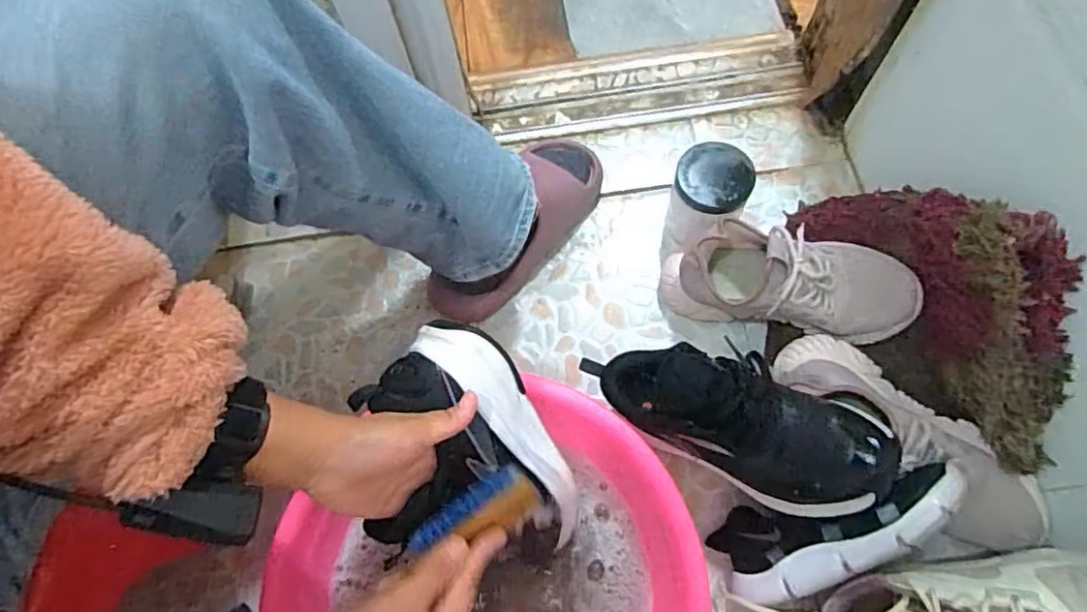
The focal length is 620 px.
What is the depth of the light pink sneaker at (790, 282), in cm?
63.9
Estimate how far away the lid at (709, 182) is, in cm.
65.6
